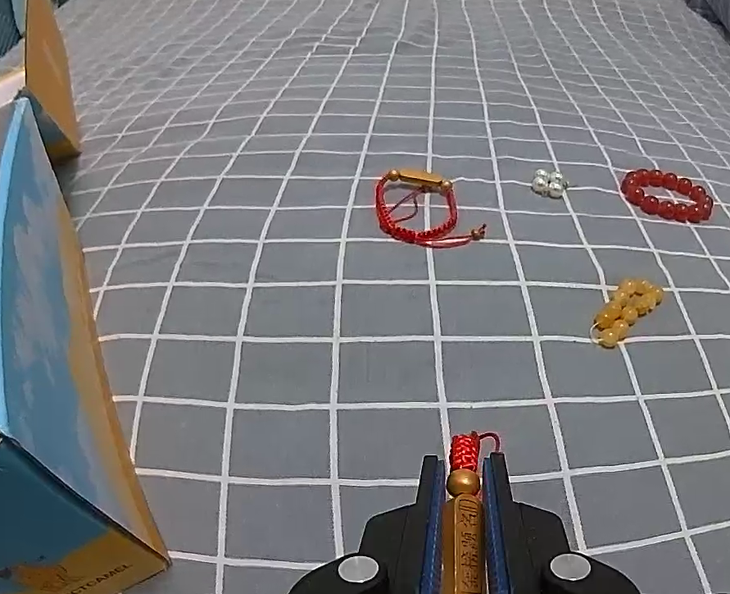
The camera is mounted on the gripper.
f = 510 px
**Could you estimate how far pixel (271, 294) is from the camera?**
About 27.4 cm.

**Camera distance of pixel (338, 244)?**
About 29.9 cm.

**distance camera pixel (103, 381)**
About 23.1 cm.

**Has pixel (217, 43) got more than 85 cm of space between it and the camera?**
No.

